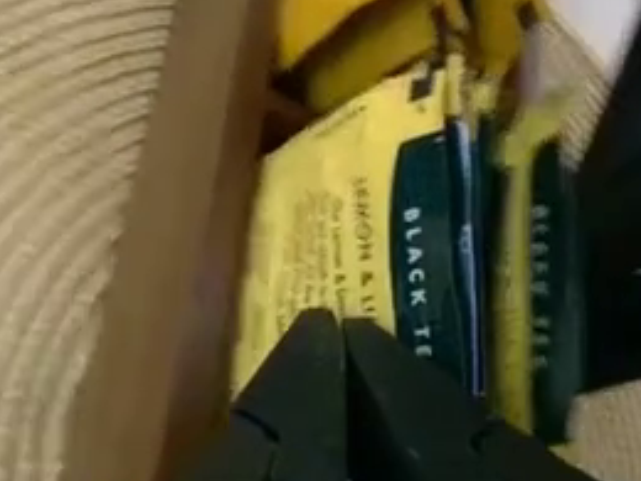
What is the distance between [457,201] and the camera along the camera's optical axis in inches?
4.26

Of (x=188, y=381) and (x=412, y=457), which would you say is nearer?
(x=412, y=457)

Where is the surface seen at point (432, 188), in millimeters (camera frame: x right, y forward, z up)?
(15, 108, 7)

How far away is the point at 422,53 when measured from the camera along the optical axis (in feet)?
0.413

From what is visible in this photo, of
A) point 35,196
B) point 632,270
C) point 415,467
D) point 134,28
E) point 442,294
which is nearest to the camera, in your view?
point 415,467

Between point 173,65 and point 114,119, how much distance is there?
19 millimetres

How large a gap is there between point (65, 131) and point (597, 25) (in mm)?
214

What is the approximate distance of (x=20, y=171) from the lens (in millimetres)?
166

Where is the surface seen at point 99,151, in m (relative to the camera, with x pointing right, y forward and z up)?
(-0.050, 0.177, 0.020)

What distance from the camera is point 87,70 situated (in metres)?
0.181

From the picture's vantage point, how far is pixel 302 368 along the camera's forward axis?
8.7cm

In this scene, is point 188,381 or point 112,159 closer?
point 188,381

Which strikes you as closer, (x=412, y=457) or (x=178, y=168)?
(x=412, y=457)

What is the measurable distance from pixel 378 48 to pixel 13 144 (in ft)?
0.274

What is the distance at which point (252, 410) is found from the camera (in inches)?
3.02

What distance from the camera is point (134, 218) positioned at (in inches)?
6.57

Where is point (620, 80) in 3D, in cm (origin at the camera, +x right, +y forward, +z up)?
(5.3, 14.4, 2.9)

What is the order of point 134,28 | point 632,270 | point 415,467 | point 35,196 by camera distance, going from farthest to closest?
point 134,28 → point 35,196 → point 632,270 → point 415,467

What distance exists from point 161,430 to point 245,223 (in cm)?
3.5

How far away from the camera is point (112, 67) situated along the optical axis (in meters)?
0.185

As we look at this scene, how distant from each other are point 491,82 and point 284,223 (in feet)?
0.124

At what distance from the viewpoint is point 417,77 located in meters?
0.115

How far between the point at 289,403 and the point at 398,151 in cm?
4.7
